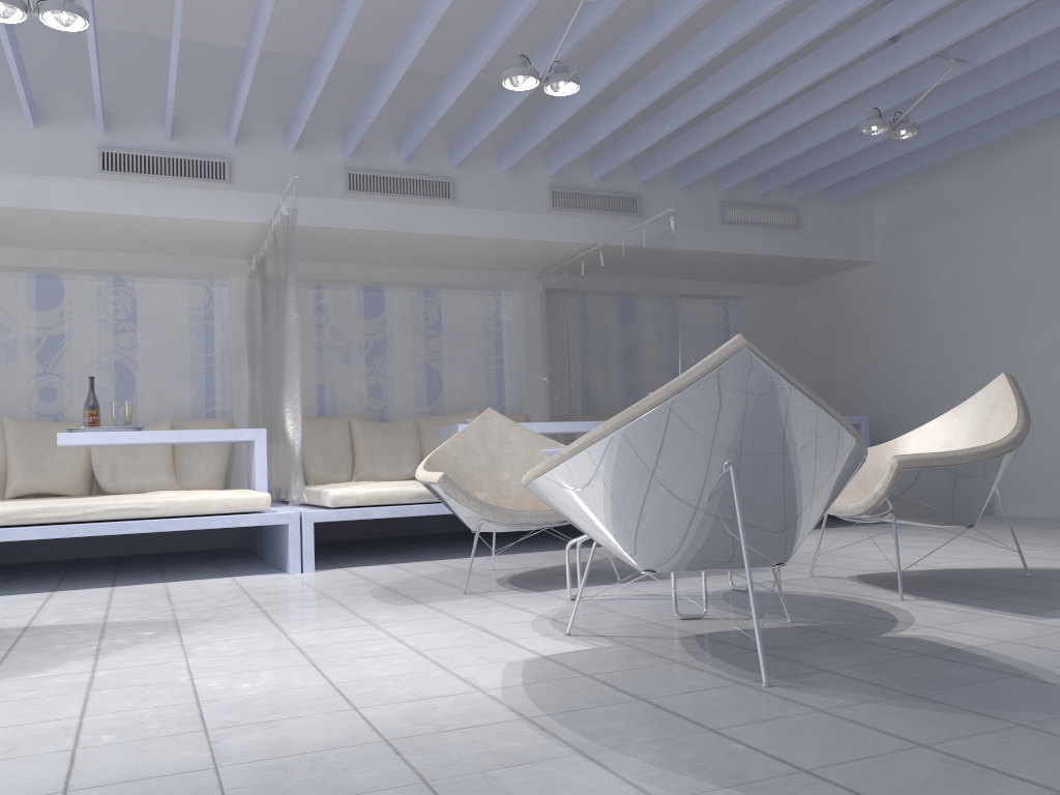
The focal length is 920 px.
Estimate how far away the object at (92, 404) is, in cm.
509.4
